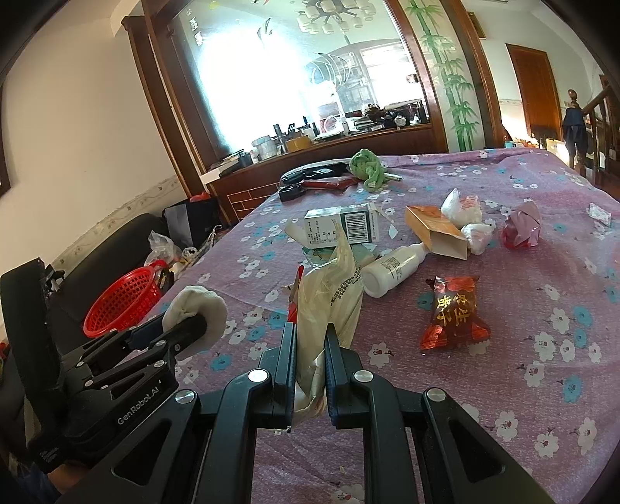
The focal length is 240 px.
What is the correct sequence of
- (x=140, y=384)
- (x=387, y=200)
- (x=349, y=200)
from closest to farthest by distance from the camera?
(x=140, y=384) < (x=387, y=200) < (x=349, y=200)

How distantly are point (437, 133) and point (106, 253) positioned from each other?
5.452 ft

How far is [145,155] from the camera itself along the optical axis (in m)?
1.221

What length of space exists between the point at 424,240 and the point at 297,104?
1.037m

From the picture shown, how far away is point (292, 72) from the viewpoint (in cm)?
83.6

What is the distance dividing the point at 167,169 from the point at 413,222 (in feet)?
5.693

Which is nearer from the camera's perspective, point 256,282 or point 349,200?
point 256,282

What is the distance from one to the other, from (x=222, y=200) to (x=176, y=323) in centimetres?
128.4

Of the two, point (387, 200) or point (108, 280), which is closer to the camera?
point (387, 200)

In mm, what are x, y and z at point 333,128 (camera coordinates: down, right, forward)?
(-564, 115, 844)

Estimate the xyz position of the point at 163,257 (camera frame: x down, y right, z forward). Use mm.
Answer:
(-52, -724, 1062)

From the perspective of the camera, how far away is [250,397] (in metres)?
0.067

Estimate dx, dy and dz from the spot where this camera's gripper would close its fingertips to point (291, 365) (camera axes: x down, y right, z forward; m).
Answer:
(0.001, -0.007, -0.042)

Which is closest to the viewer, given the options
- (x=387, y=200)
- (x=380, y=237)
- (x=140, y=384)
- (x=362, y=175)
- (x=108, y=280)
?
(x=140, y=384)

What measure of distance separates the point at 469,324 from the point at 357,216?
14.7 cm

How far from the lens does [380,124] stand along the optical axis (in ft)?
2.348

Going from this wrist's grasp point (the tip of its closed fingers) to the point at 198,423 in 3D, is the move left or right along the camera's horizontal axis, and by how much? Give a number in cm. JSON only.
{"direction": "left", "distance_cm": 3.6}

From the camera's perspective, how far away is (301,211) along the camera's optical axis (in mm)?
486

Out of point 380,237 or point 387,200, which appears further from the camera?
point 387,200

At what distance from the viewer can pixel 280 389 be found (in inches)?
2.91

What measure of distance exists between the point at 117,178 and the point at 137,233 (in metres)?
0.472

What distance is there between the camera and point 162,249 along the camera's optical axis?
1.061 meters

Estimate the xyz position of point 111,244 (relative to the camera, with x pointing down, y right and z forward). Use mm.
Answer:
(-130, -1100, 1012)

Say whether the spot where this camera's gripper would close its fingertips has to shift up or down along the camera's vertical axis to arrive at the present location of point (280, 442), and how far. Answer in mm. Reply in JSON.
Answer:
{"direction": "down", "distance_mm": 82}

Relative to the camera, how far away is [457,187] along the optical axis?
0.359 m

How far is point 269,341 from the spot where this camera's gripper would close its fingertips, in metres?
0.100

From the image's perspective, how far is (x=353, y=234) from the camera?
0.787ft
